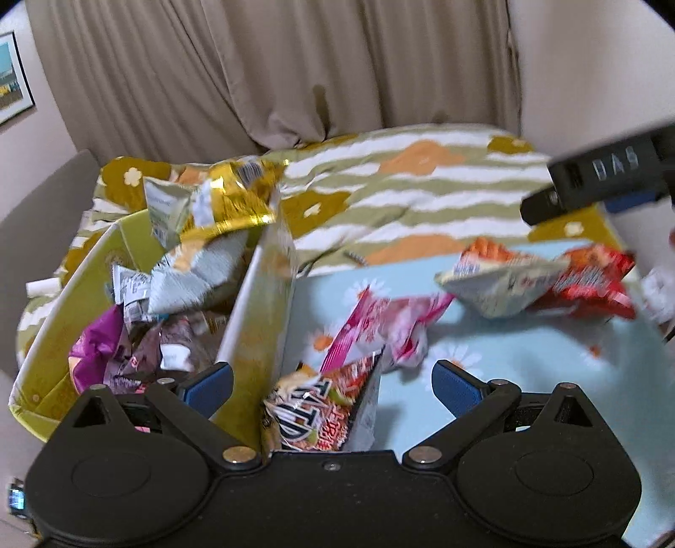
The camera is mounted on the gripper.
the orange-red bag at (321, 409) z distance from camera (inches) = 7.5
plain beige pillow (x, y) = not in frame
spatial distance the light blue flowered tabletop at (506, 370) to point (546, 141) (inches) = 48.3
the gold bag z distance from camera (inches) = 9.1
